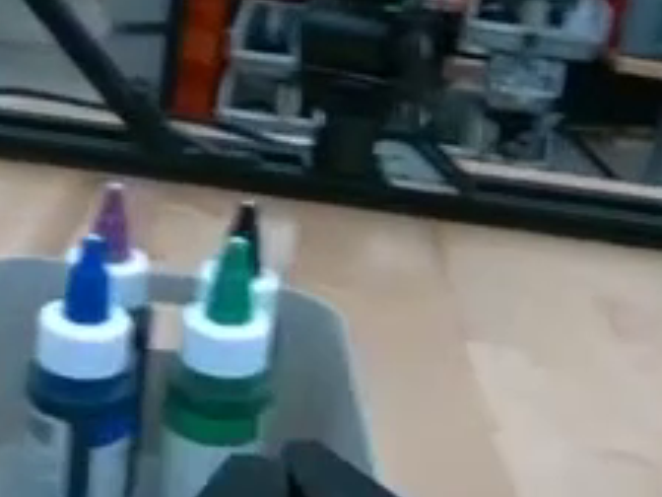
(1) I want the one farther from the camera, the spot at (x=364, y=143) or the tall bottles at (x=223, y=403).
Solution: Probably the spot at (x=364, y=143).
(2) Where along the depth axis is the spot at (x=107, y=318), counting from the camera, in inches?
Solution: It's roughly 11.0in from the lens.
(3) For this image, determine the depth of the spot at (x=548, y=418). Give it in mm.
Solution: Maybe 478mm.
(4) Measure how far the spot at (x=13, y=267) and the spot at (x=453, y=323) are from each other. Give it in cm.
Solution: I'd say 29.2cm.
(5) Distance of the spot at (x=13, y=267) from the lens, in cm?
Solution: Roughly 34.1cm from the viewpoint.
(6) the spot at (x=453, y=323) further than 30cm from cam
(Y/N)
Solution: Y
